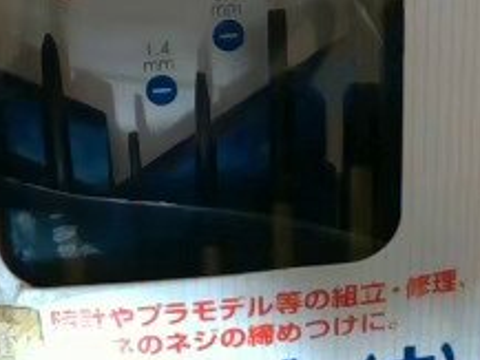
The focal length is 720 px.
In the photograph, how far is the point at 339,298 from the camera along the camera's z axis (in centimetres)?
8.9

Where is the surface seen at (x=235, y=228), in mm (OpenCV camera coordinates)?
(-1, 6, 89)

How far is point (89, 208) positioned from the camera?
8.8 centimetres

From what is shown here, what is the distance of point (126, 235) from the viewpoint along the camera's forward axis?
8.8 cm

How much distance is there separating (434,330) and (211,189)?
1.30 inches

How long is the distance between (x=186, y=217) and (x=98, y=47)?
2.4 cm

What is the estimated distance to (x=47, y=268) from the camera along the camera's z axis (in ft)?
0.279

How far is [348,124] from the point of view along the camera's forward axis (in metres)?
0.091

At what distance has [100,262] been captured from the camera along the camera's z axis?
0.283 feet

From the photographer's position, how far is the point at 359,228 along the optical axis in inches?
3.56

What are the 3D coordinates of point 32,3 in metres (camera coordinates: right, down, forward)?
(-0.025, -0.021, 0.084)

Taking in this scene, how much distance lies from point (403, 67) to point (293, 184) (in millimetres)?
20

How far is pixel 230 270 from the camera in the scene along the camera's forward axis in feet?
0.286

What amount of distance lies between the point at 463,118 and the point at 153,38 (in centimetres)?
3.8

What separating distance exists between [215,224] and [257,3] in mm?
28

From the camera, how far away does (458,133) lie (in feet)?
0.280

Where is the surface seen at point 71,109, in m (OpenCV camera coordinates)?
(-0.021, -0.009, 0.087)
